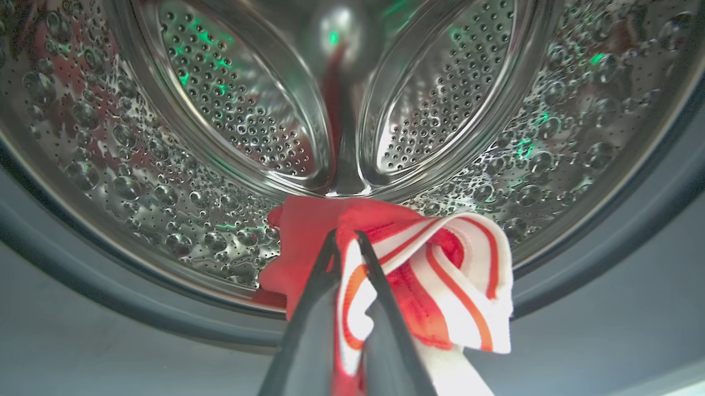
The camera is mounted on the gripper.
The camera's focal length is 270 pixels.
Input: Can you see whether point x=126, y=263 or point x=104, y=315 is farther from the camera?
A: point x=104, y=315 B: point x=126, y=263
Output: B
Input: Can you see whether point x=128, y=353 or point x=178, y=334 is farther from the camera?
A: point x=178, y=334 B: point x=128, y=353
Output: A
Input: Point x=178, y=334 to point x=101, y=267, how far?
A: 5 cm B: 1 cm C: 3 cm D: 2 cm
Output: A
Input: How much distance separates the camera from point x=101, y=267?
A: 14 cm B: 5 cm C: 3 cm D: 8 cm
Output: A
Input: If you measured straight from point x=104, y=315 to point x=126, y=263 with a ruler, what would you get?
A: 2 cm B: 3 cm
Output: B
